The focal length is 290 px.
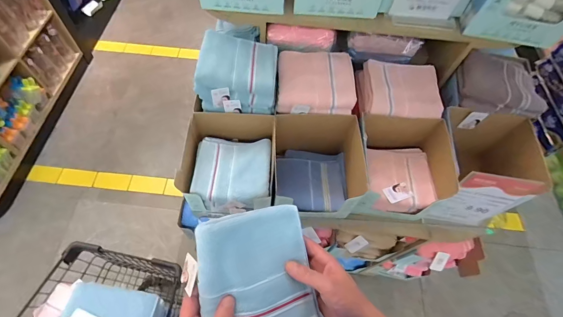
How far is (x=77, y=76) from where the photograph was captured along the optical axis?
1985 millimetres

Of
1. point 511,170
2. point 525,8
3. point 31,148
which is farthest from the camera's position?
point 31,148

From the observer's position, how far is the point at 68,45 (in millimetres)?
1830

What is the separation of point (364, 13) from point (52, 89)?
6.337ft

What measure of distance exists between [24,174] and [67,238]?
0.508 meters

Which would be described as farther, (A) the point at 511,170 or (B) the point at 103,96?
(B) the point at 103,96

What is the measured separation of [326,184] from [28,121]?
5.775ft

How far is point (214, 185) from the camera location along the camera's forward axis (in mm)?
659

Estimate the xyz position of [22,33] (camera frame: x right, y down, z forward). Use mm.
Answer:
(-1423, -687, 1506)

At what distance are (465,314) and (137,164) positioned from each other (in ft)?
6.558

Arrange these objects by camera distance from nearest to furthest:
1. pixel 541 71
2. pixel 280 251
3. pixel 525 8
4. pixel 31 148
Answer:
pixel 280 251 < pixel 525 8 < pixel 31 148 < pixel 541 71

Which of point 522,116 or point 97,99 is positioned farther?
point 97,99

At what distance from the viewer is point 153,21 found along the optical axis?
7.778ft

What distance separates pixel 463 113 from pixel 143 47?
86.86 inches

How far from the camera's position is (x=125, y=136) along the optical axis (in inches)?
71.31

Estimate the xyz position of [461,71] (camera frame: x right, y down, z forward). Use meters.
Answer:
(0.451, -0.217, 0.758)

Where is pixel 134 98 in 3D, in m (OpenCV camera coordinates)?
(-1.072, -0.434, 2.025)

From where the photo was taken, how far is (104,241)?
147.2cm

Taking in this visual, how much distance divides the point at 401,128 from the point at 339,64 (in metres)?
0.247

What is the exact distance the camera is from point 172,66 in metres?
2.156

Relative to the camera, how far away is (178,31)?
2397 mm

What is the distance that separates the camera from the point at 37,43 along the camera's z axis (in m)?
1.613
